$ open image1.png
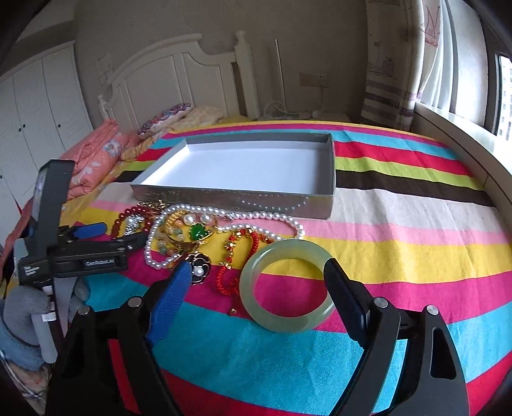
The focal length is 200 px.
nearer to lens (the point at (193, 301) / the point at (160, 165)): The point at (193, 301).
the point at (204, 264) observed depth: 16.2 cm.
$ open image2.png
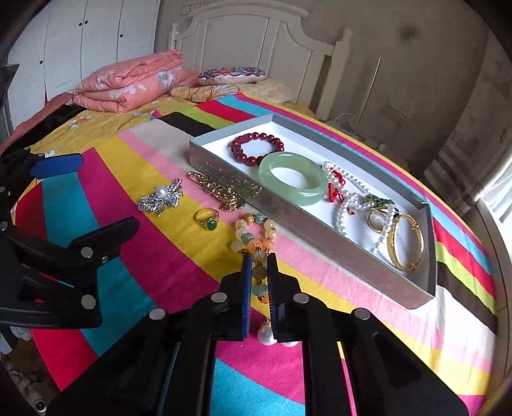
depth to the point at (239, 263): 14.7 cm.
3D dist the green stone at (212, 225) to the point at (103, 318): 11.8 cm.
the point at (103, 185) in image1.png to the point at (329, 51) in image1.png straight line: 141.1 cm.
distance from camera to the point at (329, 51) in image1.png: 75.5 cm.
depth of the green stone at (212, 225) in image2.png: 16.0 cm.
